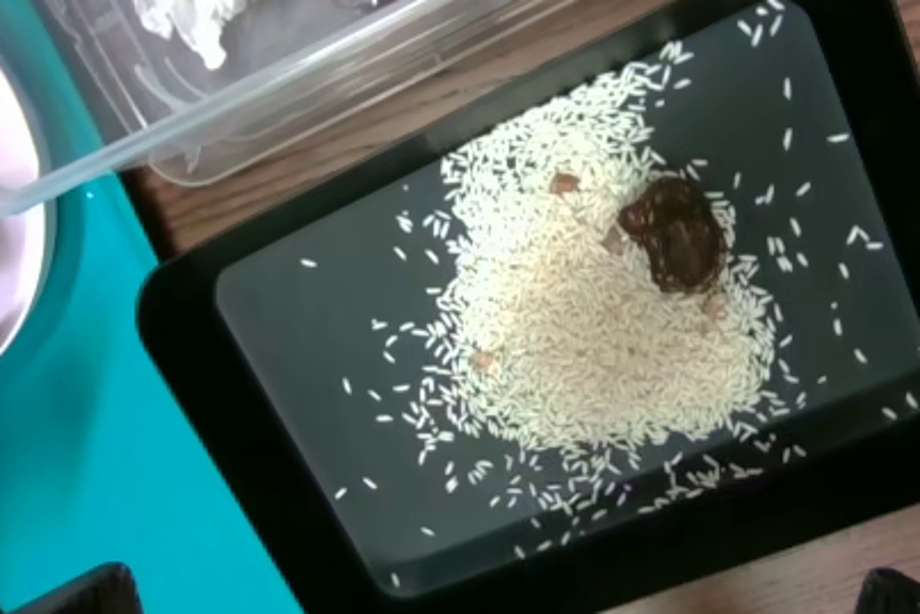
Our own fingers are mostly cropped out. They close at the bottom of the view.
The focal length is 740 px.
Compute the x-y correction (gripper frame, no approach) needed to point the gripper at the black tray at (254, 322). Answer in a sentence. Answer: Aligning the claw with the black tray at (254, 322) in the gripper's own frame takes 3.9 inches left and 2.0 inches down.
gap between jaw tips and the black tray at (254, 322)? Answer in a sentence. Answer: The black tray at (254, 322) sits 9.2 inches from the gripper's fingertips.
